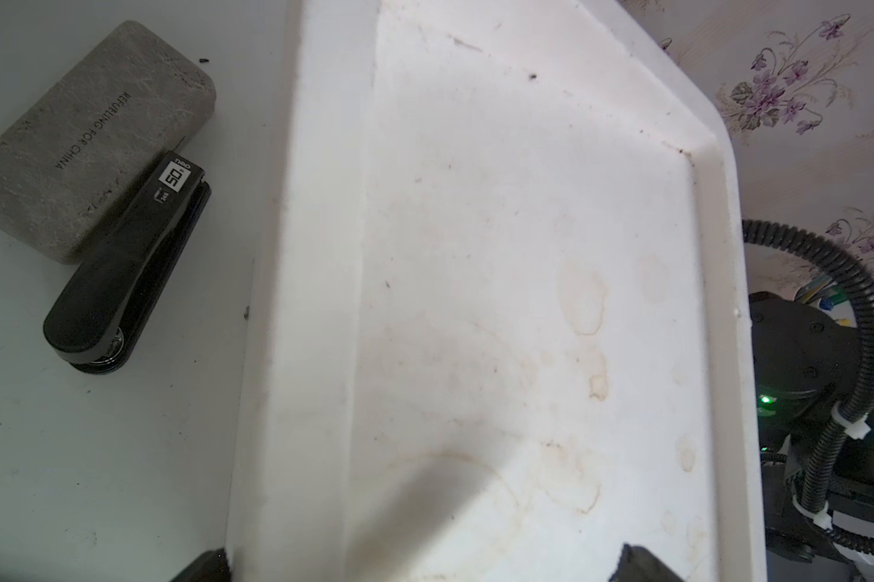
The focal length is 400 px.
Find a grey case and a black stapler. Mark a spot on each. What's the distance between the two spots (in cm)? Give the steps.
Grey case: at (82, 142), depth ≈ 25.8 cm
Black stapler: at (132, 272), depth ≈ 24.5 cm
Gap across the image ≈ 9.2 cm
Depth gap = 25.8 - 24.5 = 1.3 cm
Straight-line distance = sqrt(gap across the image^2 + depth gap^2) = sqrt(9.2^2 + 1.3^2) = 9.3 cm
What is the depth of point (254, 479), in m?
0.077
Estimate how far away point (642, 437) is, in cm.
15.5
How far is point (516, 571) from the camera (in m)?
0.125
